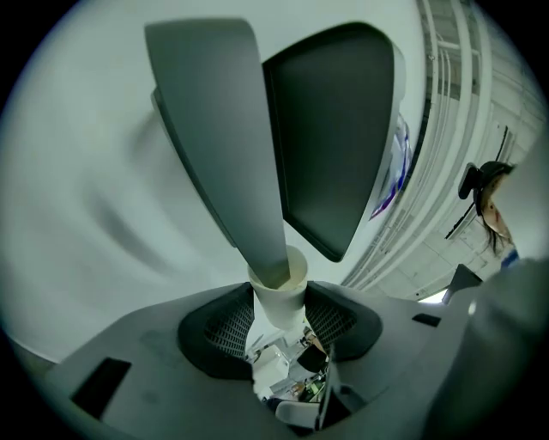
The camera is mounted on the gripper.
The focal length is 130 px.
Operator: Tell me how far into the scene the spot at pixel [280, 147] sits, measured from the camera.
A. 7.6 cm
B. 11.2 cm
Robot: B. 11.2 cm
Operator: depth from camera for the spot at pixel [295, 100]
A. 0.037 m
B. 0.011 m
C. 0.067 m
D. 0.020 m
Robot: C. 0.067 m
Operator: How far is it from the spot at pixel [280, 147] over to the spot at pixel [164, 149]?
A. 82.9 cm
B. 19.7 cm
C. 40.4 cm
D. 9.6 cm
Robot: D. 9.6 cm
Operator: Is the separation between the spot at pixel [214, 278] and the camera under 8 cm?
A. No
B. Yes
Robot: A. No
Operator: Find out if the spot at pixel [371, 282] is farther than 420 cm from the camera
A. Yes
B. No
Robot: B. No
